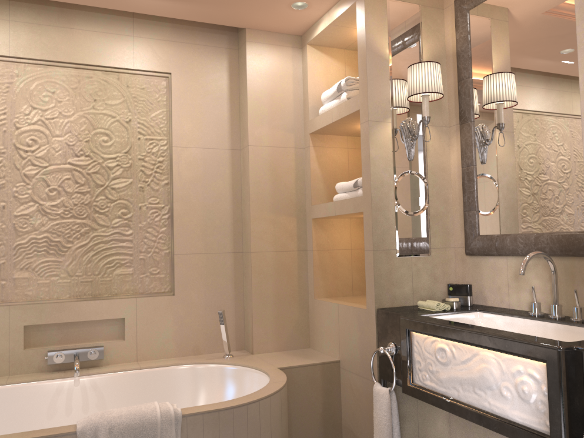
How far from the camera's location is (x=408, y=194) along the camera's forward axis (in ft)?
8.66

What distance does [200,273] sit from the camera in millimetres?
3122

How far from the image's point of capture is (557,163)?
214 cm

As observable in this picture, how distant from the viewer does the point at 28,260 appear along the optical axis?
2787mm

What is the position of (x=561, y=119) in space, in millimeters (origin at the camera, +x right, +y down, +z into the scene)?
(1096, -403, 2117)

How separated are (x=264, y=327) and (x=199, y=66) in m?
1.63

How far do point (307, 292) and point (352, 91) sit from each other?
48.6 inches

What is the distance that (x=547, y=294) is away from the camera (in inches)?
86.9

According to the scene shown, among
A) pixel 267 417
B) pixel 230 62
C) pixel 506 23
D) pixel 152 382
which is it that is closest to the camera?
pixel 267 417

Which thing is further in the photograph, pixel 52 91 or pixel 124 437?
pixel 52 91

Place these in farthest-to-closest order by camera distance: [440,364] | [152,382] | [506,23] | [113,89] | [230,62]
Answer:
[230,62] → [113,89] → [152,382] → [506,23] → [440,364]

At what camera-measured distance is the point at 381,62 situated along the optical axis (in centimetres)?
262

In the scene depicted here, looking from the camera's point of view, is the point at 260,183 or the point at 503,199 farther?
the point at 260,183

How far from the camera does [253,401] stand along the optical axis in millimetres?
2156

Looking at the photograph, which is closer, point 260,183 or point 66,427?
point 66,427

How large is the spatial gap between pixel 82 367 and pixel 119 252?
65cm

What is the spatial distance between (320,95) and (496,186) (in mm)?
1280

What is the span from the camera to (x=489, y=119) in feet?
8.13

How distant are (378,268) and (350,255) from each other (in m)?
0.73

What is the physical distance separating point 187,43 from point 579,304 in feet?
8.25

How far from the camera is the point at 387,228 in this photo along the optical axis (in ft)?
8.48

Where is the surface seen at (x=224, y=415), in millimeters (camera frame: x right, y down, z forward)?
(-266, 781, 2069)

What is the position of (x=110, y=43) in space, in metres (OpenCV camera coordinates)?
(-1.04, -1.01, 2.99)
